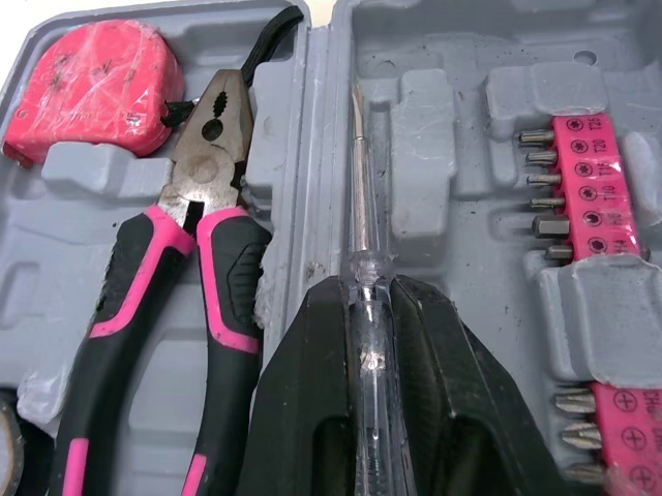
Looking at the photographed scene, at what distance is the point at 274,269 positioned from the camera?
0.114m

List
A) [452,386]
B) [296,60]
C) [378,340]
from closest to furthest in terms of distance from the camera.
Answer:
[452,386] → [378,340] → [296,60]

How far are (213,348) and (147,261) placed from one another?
1.32 inches

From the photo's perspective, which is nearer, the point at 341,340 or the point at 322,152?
the point at 341,340

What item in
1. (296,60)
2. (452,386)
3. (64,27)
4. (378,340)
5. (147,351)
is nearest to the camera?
(452,386)

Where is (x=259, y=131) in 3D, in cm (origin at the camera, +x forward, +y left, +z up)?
(13.4, 2.4, 3.9)

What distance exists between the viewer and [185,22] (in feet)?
0.521

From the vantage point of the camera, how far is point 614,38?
145 millimetres

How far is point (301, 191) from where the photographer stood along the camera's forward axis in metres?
0.121

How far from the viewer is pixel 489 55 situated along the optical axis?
0.150 m

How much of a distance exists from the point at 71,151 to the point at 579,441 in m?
0.174

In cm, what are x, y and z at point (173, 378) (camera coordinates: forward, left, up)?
(11.7, 4.6, -3.7)

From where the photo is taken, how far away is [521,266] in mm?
118

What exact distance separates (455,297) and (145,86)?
129 millimetres

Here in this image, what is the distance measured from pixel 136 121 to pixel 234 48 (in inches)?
2.08

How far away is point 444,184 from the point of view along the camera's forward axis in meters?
0.117

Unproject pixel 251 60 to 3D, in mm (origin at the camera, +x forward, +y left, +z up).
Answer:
(154, 31, 72)

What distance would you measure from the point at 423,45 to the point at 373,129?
0.050m

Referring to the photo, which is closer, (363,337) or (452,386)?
(452,386)

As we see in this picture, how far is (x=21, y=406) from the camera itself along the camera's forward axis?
112 millimetres

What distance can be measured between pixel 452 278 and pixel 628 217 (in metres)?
0.048

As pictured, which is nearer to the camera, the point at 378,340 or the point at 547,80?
the point at 378,340

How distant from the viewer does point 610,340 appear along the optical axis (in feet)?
0.313
